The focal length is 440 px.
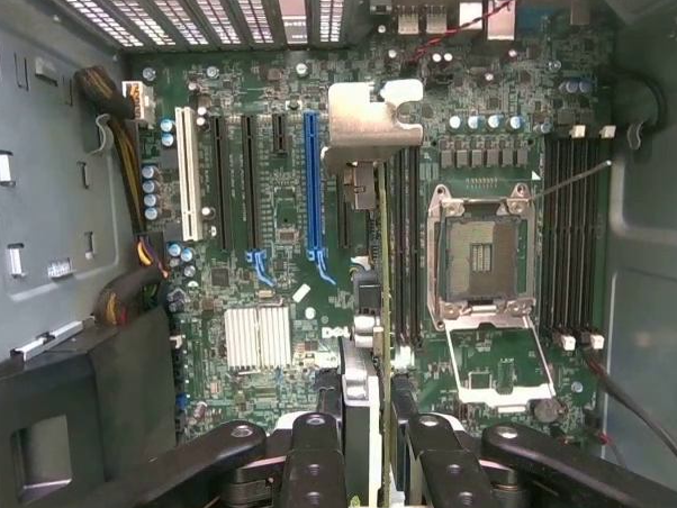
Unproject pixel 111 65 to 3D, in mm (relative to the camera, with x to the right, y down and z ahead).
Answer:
(-142, -118, 274)

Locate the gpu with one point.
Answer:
(368, 270)

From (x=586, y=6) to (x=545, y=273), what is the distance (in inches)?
6.80

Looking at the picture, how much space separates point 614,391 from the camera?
283 mm

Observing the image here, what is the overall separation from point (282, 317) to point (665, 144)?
0.263m

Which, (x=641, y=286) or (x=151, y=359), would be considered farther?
(x=641, y=286)

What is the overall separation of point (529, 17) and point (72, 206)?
0.299m

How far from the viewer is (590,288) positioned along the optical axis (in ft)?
1.034

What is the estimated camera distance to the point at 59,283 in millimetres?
214

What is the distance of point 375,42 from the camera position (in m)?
0.292

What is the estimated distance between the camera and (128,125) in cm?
28.1

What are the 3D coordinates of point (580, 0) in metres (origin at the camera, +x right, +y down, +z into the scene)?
(0.150, -0.157, 0.271)

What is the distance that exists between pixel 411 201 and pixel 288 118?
0.327 ft

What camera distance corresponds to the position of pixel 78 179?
0.234m

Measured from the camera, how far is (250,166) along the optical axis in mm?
295

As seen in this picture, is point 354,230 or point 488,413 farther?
point 488,413

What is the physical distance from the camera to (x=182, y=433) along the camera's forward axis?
31.7cm

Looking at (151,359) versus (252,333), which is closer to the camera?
(151,359)

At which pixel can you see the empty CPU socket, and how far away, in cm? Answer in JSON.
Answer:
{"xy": [479, 253], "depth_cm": 31.0}

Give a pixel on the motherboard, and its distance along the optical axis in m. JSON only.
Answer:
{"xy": [282, 220], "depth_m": 0.304}
